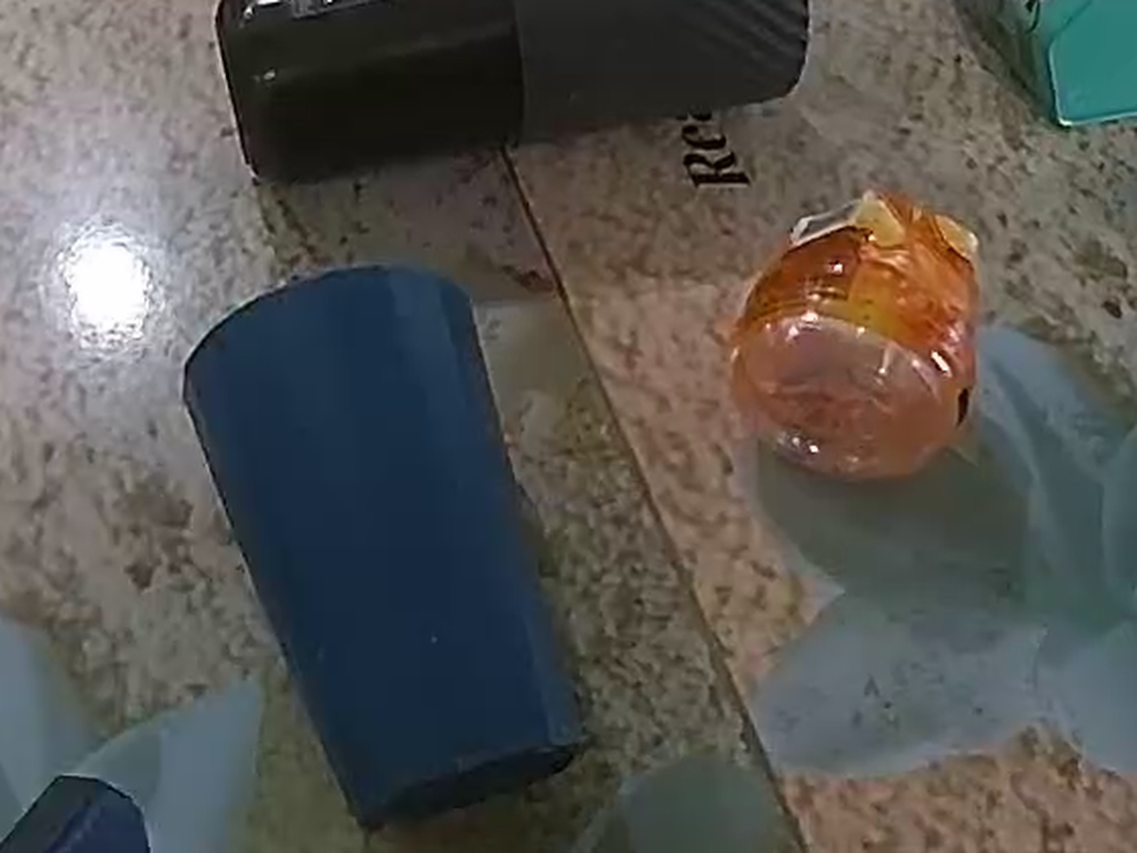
If a plate must go to the left of both the black cylinder at 511,29 and the orange jar in the image, which one must it go beside, the orange jar or the black cylinder at 511,29? Answer: the black cylinder
Wedging a spacer between the orange jar and the black cylinder at 511,29, should it be placed just right or left of the black cylinder at 511,29 in the image? Answer: right
